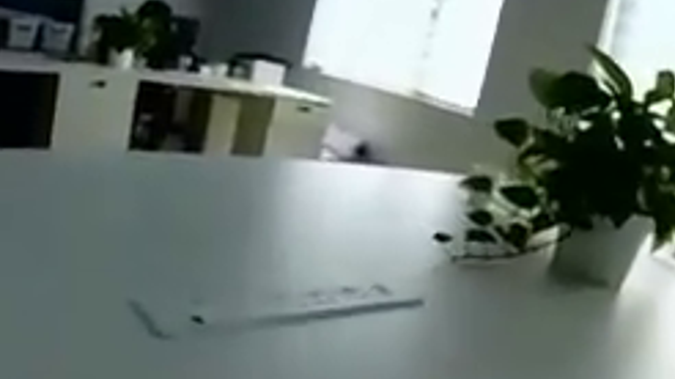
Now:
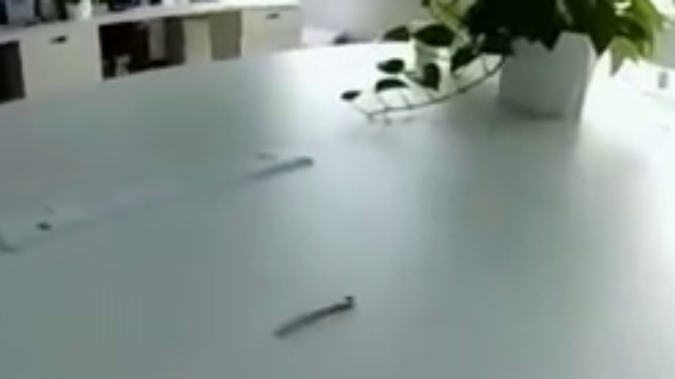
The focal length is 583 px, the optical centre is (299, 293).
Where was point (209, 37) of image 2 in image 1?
[237, 116]
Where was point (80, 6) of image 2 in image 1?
[123, 55]
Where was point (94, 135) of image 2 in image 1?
[201, 220]
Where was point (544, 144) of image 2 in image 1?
[600, 314]
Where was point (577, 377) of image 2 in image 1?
out of view
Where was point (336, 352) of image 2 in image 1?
out of view
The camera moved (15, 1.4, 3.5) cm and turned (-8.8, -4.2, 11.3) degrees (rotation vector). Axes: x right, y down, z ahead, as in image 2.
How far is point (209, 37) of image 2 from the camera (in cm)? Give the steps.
In image 1: (237, 116)
Lens distortion: too large to triangulate
Depth ≈ 334.9 cm
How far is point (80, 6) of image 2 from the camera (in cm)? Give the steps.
In image 1: (123, 55)
Lens distortion: too large to triangulate
Depth ≈ 284.1 cm
